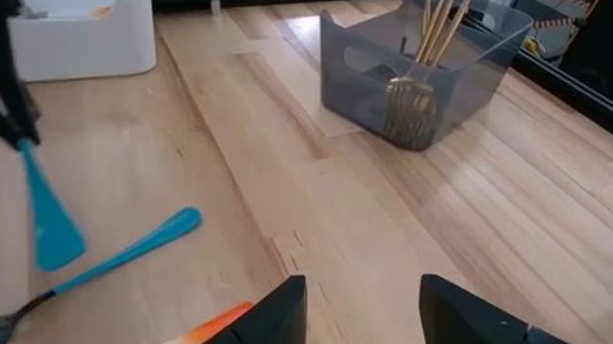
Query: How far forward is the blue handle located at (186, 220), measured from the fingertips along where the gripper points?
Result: 16.5 cm
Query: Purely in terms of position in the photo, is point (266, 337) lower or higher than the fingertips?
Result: lower
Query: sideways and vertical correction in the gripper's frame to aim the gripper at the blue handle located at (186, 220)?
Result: left: 10.8 cm and down: 4.4 cm
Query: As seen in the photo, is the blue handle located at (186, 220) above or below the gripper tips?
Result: above
